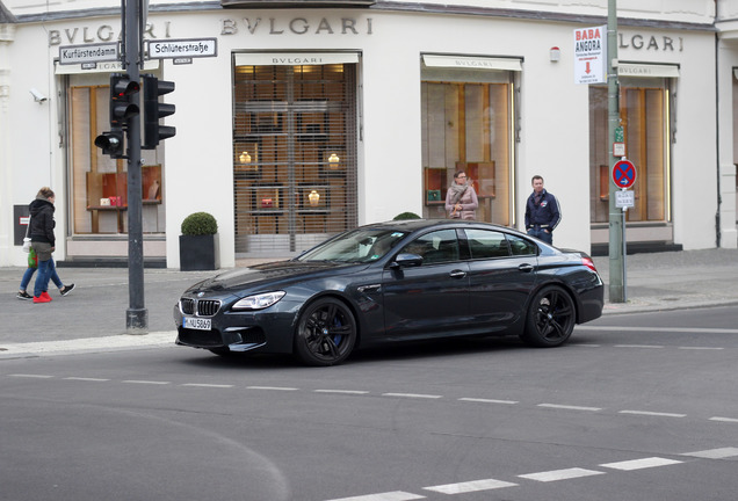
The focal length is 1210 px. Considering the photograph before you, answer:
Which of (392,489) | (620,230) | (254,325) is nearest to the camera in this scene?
(392,489)

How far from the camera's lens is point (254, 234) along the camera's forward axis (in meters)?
24.4

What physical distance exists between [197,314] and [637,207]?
58.8 feet

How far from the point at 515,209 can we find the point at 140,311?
12715 millimetres

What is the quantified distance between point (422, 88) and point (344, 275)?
13.9 m

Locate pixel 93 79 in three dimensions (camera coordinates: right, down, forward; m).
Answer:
(-5.68, -3.52, 24.89)

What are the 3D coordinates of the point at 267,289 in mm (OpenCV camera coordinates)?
(-965, 369, 11484)

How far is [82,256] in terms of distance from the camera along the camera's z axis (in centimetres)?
2497

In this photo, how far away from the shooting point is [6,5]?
82.3 feet

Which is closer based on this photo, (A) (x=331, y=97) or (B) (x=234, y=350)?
(B) (x=234, y=350)

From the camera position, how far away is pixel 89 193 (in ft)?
82.5

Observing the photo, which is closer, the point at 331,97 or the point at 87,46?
the point at 87,46

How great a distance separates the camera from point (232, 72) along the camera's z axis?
936 inches

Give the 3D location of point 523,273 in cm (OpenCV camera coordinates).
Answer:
(168, 24, 1307)

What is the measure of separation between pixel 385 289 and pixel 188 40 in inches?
194

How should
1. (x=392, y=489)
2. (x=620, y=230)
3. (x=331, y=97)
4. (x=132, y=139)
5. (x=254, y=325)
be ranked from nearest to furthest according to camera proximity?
(x=392, y=489), (x=254, y=325), (x=132, y=139), (x=620, y=230), (x=331, y=97)

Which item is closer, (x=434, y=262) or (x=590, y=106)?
(x=434, y=262)

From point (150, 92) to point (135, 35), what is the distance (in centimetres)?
72

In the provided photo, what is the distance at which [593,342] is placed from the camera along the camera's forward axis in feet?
45.0

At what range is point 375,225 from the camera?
13.3 meters

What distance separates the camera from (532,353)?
1284 cm

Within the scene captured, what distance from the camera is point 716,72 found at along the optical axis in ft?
92.4

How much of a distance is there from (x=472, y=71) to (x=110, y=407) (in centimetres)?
1750
